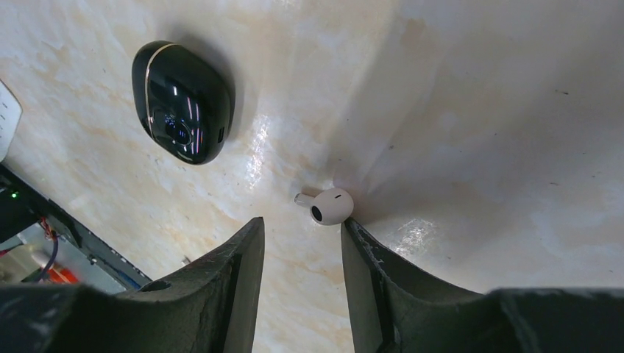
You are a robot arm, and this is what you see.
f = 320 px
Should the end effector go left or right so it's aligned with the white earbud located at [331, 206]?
For alignment with the white earbud located at [331, 206], the direction of travel is right.
